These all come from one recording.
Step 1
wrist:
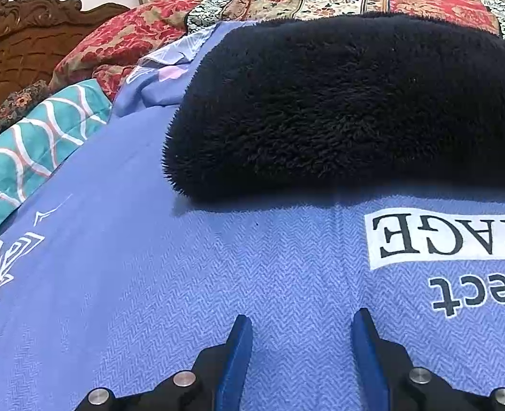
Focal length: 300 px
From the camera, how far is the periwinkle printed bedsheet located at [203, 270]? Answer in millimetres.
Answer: approx. 150 millimeters
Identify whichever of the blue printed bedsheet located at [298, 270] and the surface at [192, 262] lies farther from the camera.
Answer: the surface at [192, 262]
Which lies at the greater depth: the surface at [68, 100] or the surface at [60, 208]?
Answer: the surface at [68, 100]
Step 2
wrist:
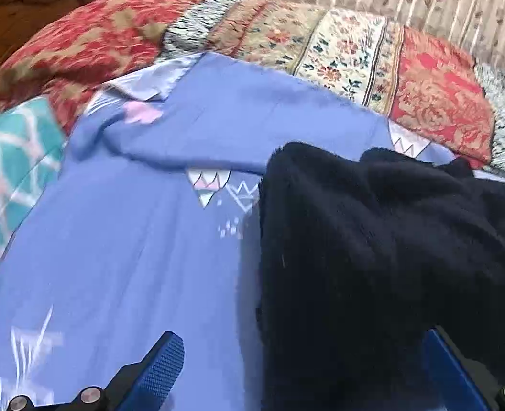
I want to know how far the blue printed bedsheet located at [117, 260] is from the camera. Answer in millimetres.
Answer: approx. 310 millimeters
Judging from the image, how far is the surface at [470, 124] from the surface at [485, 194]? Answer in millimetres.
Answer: approx. 307 millimeters
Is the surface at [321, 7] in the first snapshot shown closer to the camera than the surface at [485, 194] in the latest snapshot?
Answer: no
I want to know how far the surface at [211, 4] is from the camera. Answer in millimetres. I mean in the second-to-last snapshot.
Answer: approx. 624 millimeters
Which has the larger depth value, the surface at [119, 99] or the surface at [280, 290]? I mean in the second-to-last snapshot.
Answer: the surface at [119, 99]
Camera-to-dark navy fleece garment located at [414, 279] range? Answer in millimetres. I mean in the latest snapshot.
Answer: approx. 171 millimeters
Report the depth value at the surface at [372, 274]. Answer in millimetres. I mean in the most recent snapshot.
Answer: approx. 171 millimeters
